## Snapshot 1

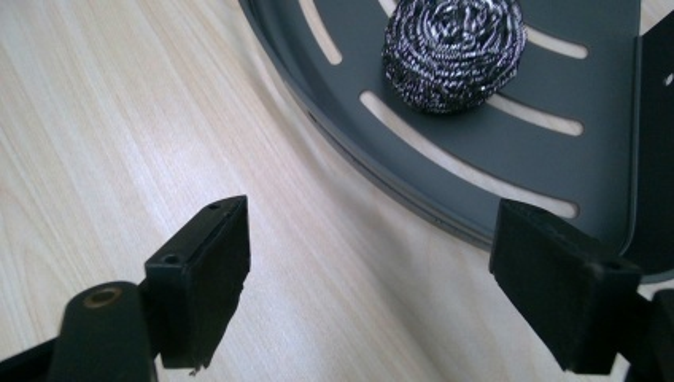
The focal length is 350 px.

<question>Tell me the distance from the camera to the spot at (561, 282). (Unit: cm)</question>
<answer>6.9 centimetres</answer>
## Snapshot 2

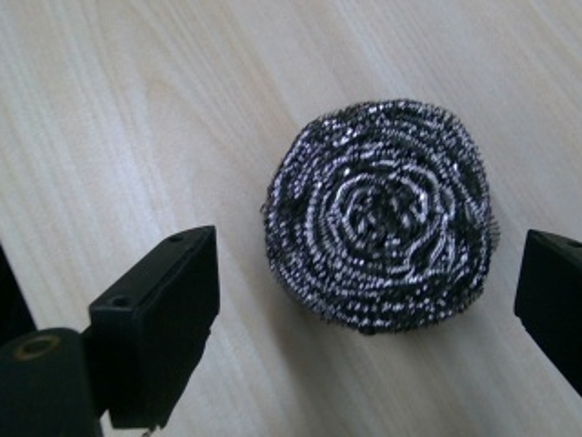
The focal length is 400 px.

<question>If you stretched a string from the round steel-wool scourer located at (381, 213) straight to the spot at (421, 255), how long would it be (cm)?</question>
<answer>1.3 centimetres</answer>
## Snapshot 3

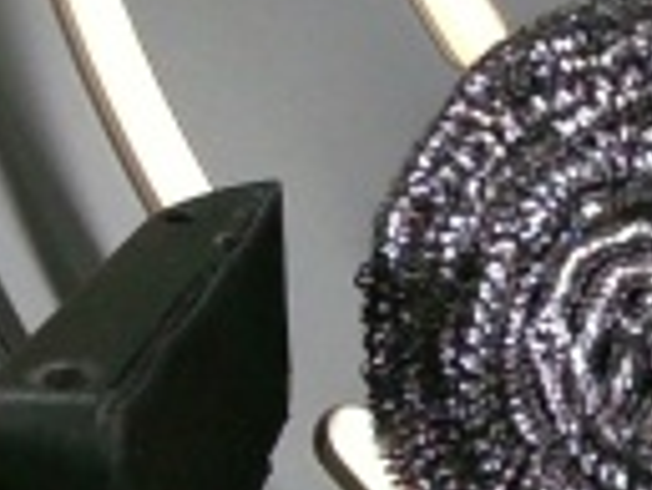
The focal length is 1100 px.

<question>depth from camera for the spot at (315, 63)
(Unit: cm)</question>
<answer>13.4 centimetres</answer>
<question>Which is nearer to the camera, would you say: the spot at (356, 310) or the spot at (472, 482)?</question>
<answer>the spot at (472, 482)</answer>
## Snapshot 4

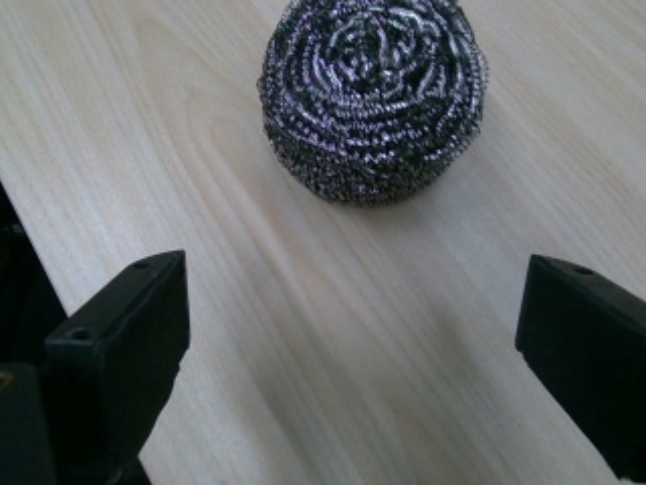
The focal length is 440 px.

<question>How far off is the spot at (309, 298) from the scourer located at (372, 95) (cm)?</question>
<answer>6.0 centimetres</answer>
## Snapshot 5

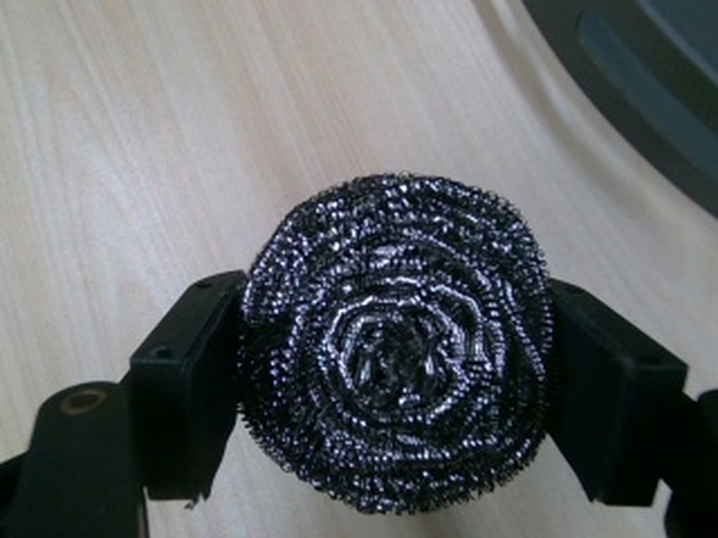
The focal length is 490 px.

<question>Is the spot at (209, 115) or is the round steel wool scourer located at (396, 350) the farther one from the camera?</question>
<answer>the spot at (209, 115)</answer>
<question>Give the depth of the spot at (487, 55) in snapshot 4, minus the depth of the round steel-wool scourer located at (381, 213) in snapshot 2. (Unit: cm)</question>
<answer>5.7 centimetres</answer>
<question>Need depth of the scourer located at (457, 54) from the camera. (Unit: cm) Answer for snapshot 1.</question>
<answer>13.8 centimetres</answer>
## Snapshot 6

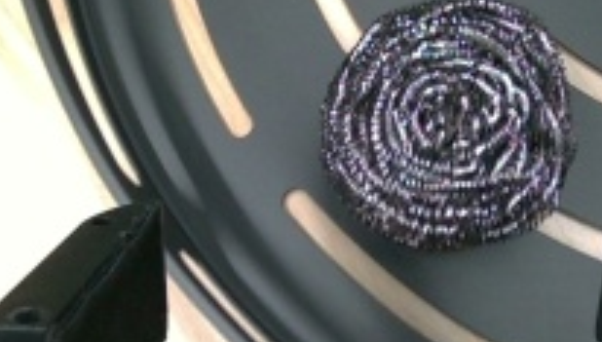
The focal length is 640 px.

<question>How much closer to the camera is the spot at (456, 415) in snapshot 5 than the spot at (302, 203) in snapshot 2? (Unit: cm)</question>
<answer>2.7 centimetres</answer>
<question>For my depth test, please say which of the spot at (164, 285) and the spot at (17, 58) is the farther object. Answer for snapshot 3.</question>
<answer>the spot at (17, 58)</answer>
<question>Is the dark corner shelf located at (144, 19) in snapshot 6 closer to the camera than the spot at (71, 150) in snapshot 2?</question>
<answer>nope</answer>
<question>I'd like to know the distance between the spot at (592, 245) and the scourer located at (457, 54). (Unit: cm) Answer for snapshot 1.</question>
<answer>9.6 centimetres</answer>
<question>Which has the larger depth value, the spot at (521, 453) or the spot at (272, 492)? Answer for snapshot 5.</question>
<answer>the spot at (272, 492)</answer>
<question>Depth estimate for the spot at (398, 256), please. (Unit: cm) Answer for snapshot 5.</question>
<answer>6.9 centimetres</answer>
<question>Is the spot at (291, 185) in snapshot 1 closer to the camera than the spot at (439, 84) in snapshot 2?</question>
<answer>nope</answer>
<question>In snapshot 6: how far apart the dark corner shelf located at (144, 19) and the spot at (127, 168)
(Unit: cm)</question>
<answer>4.5 centimetres</answer>
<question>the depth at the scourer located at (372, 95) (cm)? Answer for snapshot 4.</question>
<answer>10.3 centimetres</answer>
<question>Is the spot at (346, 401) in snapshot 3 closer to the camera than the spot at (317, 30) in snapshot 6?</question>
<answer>yep</answer>
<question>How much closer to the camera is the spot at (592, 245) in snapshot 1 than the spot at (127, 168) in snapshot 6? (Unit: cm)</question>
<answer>11.8 centimetres</answer>
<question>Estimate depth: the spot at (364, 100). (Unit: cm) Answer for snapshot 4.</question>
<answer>10.3 centimetres</answer>
